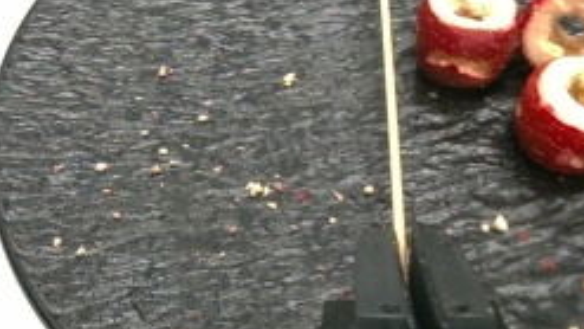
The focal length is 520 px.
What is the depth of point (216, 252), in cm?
11.9
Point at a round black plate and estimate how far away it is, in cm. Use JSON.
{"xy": [180, 273], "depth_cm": 11.4}
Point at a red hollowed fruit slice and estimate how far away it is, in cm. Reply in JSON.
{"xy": [466, 15], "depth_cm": 14.3}
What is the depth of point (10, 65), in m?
0.127
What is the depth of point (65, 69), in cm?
13.2
